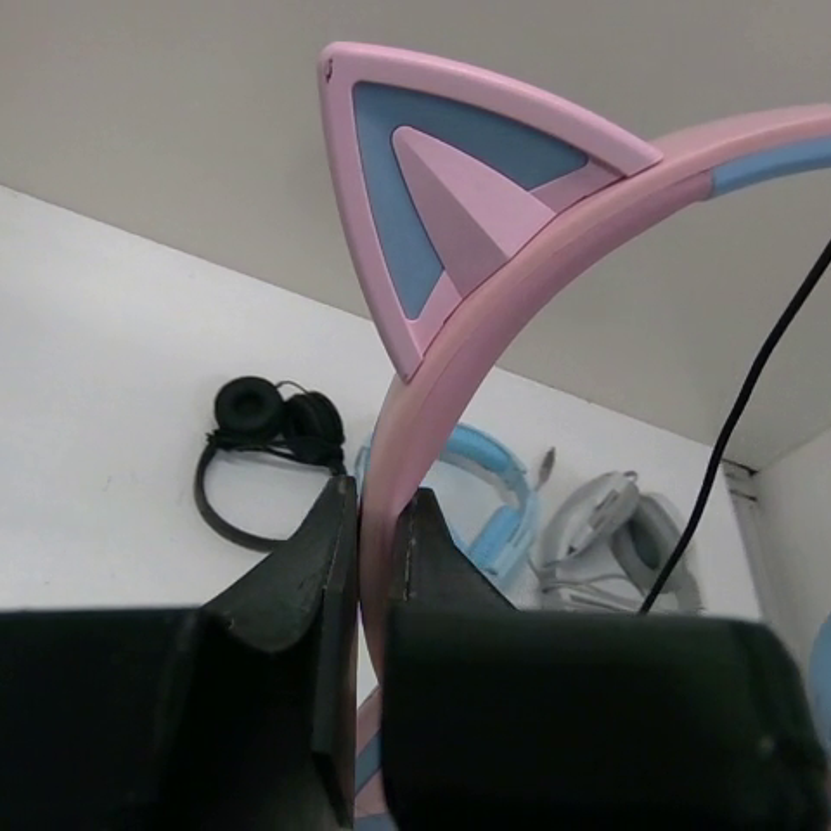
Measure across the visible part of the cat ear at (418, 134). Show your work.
True span ≈ 3.9 cm
Edge pixels: (339, 44), (519, 250)
Apparent span = √((519 − 339)² + (250 − 44)²) = 274 px
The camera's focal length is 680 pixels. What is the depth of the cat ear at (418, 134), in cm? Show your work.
Depth = focal length × true span ÷ apparent span = 680 × 3.9 ÷ 274 = 9.7 cm
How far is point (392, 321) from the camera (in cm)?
11.0
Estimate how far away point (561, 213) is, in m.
0.104
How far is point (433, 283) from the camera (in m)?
0.108
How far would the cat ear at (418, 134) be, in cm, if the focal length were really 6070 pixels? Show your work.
Depth = focal length × true span ÷ apparent span = 6070 × 3.9 ÷ 274 = 86.4 cm
